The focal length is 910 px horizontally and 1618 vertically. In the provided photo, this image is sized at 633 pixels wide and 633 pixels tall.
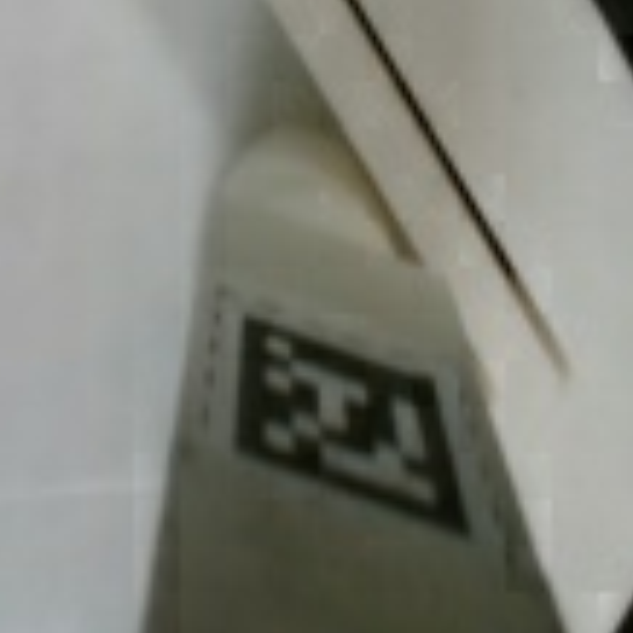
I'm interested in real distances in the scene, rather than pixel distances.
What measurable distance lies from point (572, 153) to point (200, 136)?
0.056m

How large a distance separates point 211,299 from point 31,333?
6.2 centimetres

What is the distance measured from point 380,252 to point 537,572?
4.8 centimetres

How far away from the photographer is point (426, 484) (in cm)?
8.2

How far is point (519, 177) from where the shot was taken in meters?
0.123

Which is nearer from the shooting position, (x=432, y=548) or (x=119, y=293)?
(x=432, y=548)

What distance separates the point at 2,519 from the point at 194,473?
91 mm

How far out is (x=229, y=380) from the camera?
84mm

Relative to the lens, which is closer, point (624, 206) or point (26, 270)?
point (624, 206)

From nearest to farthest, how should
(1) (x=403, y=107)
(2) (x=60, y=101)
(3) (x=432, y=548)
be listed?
(3) (x=432, y=548)
(1) (x=403, y=107)
(2) (x=60, y=101)

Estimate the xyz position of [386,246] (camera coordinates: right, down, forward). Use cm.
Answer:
(1.0, -0.5, 12.6)

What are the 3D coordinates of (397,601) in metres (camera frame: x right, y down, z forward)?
(0.006, 0.012, 0.068)

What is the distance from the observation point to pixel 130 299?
146mm

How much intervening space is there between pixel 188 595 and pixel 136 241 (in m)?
0.088

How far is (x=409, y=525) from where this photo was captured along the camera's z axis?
76 mm

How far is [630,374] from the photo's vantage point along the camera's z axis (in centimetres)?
12.8

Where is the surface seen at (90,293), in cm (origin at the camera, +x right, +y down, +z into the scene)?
(-3.6, -0.2, 14.6)

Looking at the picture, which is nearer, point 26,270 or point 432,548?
point 432,548

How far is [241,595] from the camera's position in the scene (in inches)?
2.49

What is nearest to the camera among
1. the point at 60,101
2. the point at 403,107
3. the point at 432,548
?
the point at 432,548

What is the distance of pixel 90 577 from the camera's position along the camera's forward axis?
154mm

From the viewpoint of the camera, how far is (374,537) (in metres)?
0.073

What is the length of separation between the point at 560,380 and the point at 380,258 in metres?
0.028
